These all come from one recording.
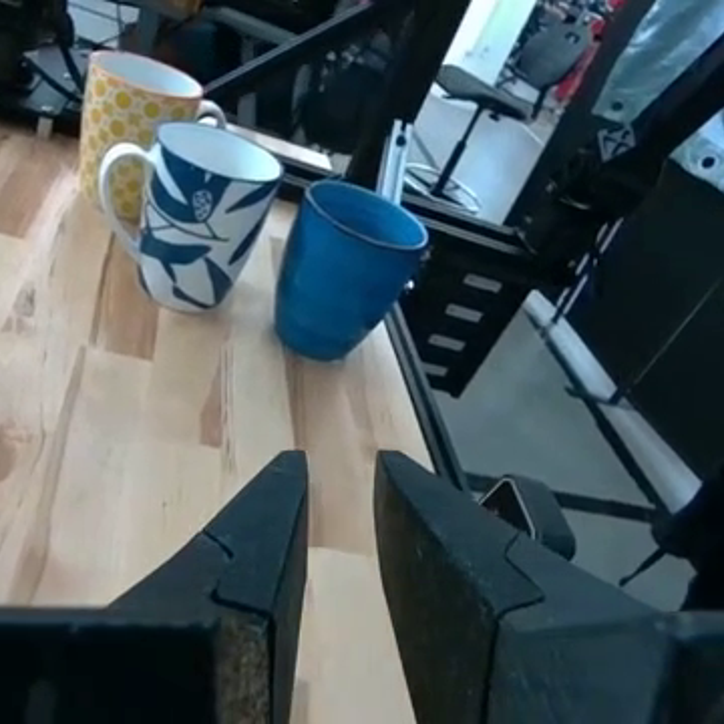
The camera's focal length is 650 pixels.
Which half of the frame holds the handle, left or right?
left
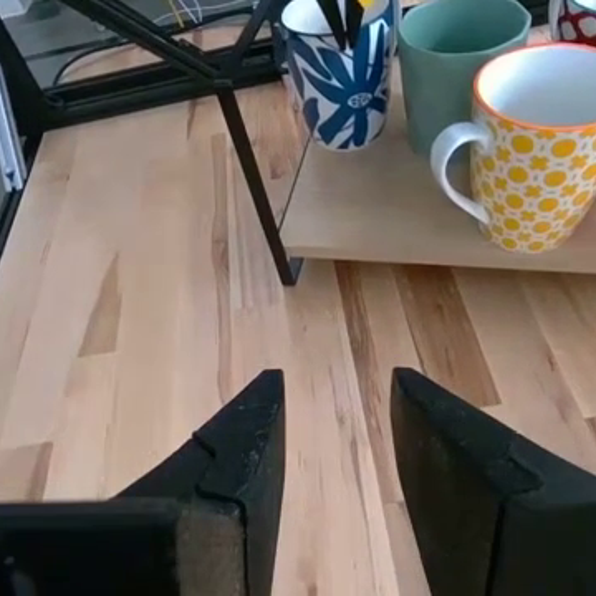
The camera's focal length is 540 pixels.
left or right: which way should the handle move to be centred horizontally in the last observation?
left
